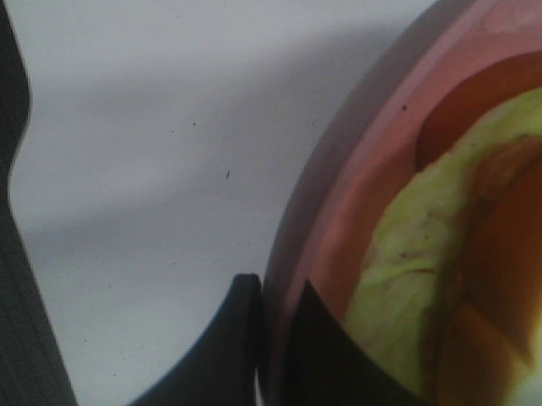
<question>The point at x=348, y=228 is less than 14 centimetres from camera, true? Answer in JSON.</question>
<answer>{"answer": true}</answer>
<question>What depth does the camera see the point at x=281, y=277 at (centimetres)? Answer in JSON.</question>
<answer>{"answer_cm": 9.8}</answer>
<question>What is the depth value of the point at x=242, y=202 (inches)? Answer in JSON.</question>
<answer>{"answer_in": 11.0}</answer>
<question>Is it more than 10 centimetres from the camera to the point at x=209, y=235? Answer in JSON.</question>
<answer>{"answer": true}</answer>
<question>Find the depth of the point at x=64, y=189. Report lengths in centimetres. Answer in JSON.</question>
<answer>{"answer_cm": 23.6}</answer>
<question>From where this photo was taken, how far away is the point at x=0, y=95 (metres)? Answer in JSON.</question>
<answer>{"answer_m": 0.208}</answer>
